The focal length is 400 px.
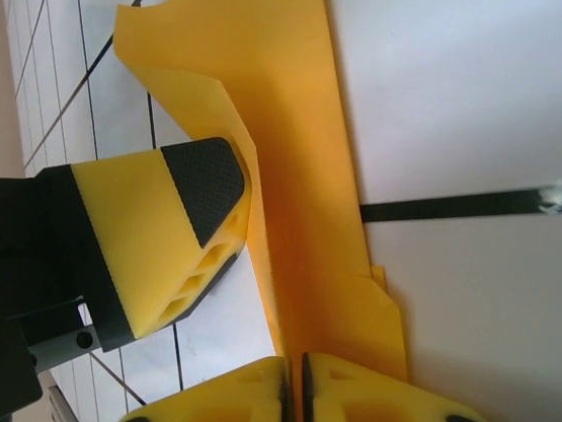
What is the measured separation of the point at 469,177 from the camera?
0.221ft

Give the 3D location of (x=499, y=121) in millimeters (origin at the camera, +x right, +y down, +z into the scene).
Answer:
(35, -14, 63)

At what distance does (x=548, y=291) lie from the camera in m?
0.06

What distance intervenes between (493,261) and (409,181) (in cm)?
2.1

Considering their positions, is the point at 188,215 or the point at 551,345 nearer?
the point at 551,345

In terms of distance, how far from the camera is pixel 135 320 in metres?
0.11

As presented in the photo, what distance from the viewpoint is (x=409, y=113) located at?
7.6cm

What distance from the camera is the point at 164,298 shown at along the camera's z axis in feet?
0.35

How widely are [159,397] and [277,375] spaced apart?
15.5cm

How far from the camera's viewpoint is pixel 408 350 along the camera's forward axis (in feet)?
0.26

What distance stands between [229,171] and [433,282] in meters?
0.05

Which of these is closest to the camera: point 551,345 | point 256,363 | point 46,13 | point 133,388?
point 551,345

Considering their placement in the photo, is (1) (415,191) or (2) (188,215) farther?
(2) (188,215)

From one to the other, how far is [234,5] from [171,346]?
0.472ft

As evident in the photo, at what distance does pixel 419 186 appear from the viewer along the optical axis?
0.07 metres

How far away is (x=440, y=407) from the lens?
6.3 cm

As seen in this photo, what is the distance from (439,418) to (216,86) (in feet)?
0.29

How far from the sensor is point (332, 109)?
0.09 metres

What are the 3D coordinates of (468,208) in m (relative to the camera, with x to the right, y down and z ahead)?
(0.032, 0.000, 0.068)

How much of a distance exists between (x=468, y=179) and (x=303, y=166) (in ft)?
0.13

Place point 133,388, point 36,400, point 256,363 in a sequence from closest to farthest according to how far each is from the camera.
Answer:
point 256,363 → point 36,400 → point 133,388

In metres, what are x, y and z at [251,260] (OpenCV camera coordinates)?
(-0.009, 0.015, 0.123)

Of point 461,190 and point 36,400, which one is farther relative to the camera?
point 36,400
